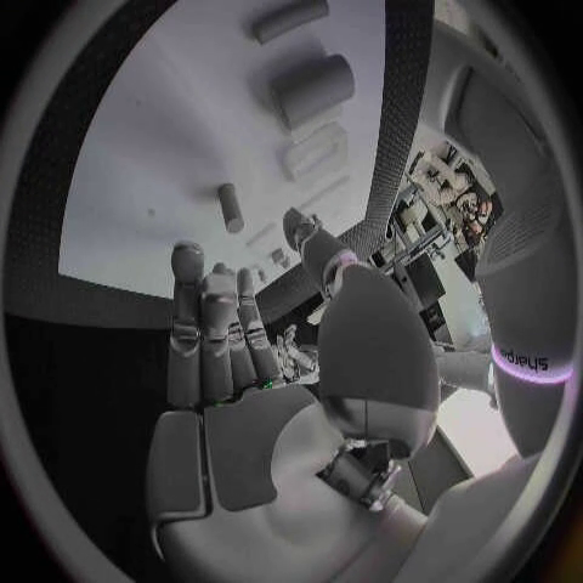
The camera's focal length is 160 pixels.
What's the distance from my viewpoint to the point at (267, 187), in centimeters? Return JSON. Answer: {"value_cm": 17.4}
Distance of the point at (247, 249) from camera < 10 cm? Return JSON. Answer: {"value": false}
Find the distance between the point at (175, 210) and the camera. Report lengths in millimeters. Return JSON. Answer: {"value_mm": 126}
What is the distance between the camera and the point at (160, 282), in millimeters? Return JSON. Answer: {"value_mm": 200}
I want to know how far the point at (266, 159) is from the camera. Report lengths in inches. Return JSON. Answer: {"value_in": 5.7}
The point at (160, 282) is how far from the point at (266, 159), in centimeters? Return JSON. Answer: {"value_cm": 20.1}
